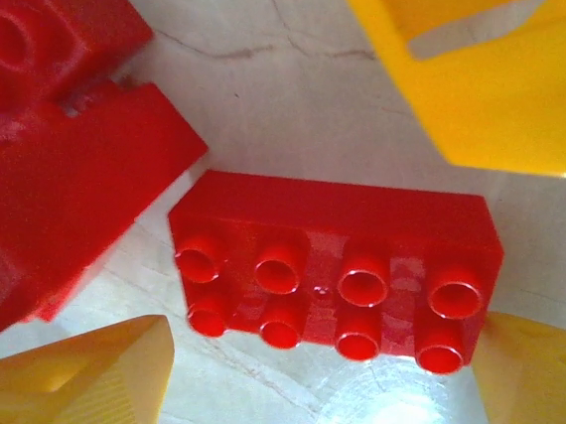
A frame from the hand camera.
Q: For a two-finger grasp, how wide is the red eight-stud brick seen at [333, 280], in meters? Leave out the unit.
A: 0.036
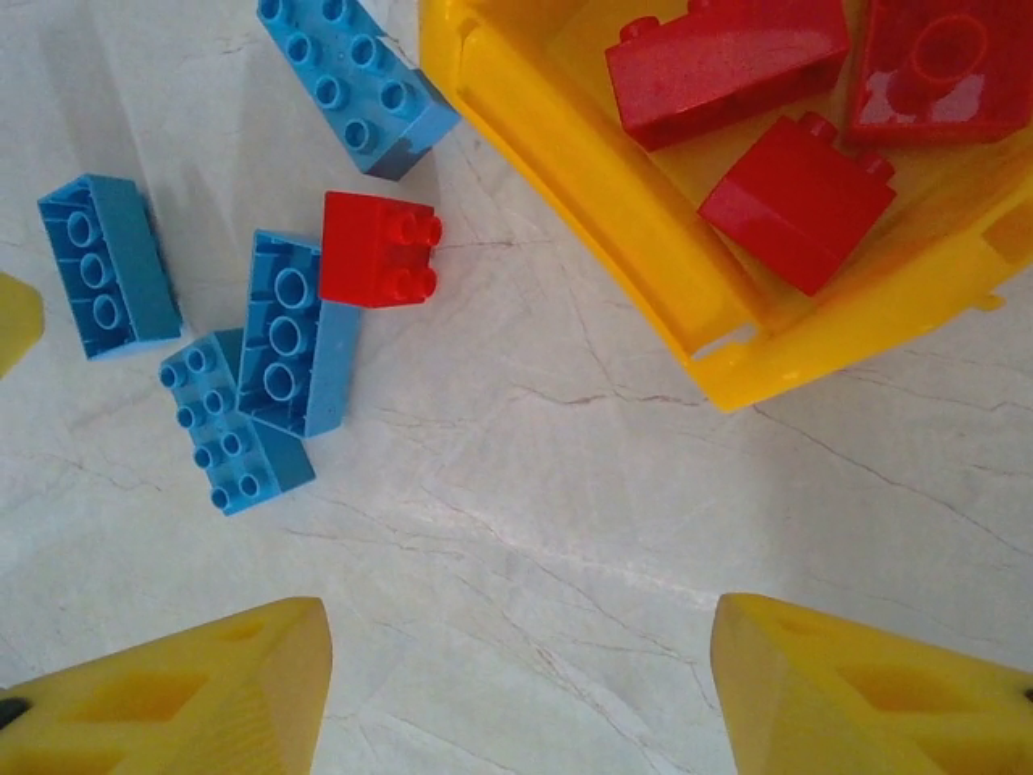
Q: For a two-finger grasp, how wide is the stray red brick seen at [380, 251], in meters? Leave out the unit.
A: 0.034
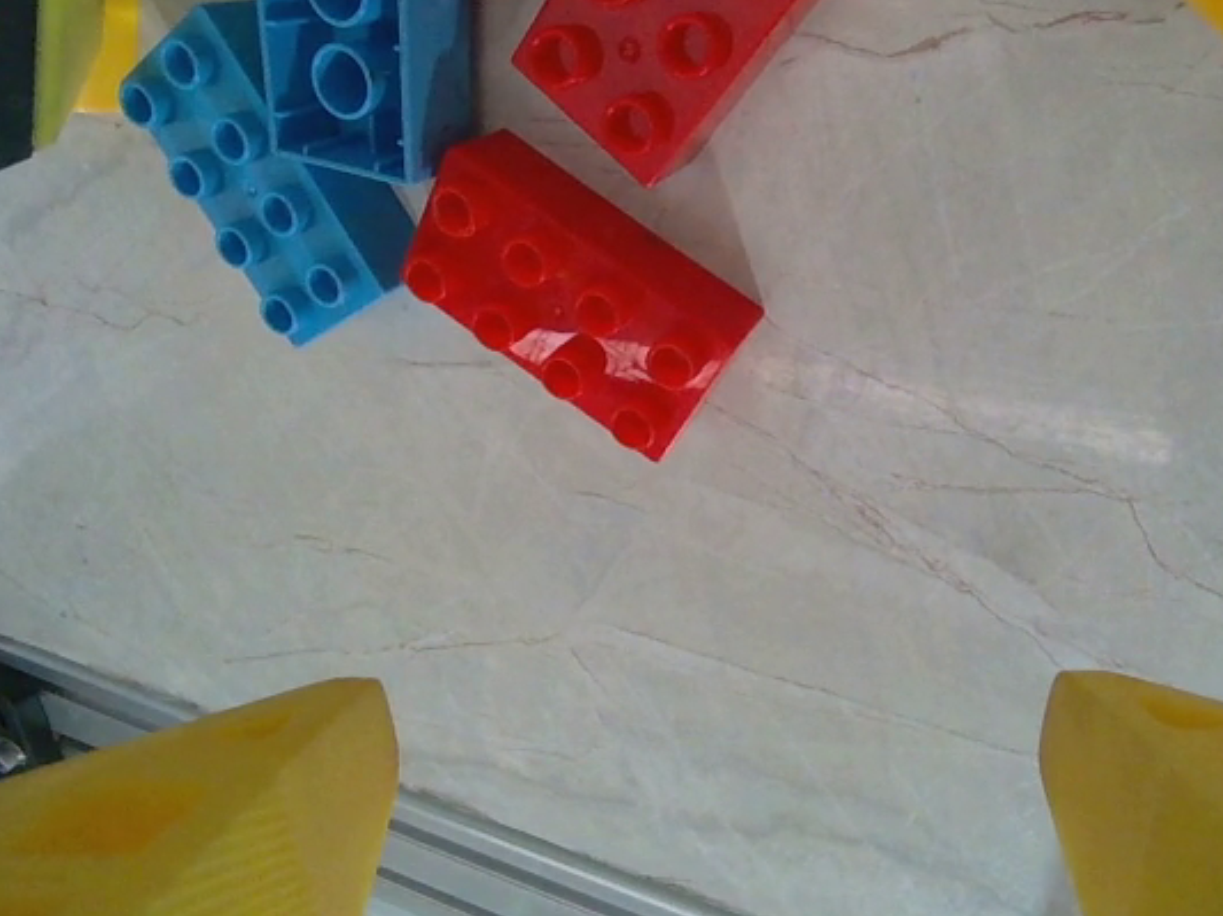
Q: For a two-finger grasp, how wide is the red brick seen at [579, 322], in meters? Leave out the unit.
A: 0.035
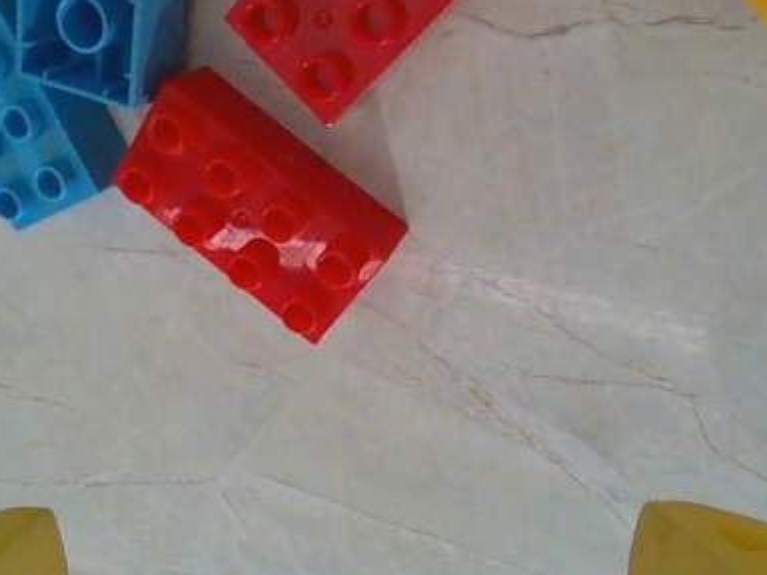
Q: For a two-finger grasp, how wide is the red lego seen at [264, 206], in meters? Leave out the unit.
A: 0.035
